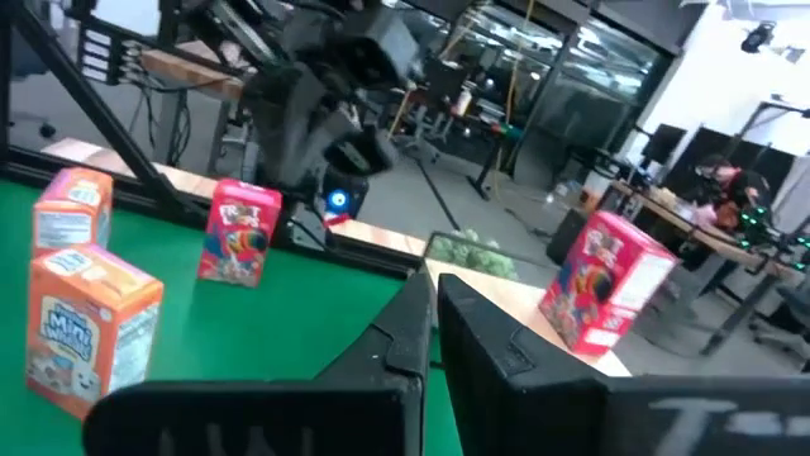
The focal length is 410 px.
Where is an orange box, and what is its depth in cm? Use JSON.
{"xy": [94, 298], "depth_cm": 27.1}
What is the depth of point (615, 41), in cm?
447.4
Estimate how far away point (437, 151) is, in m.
4.74
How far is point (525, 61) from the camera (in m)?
4.48
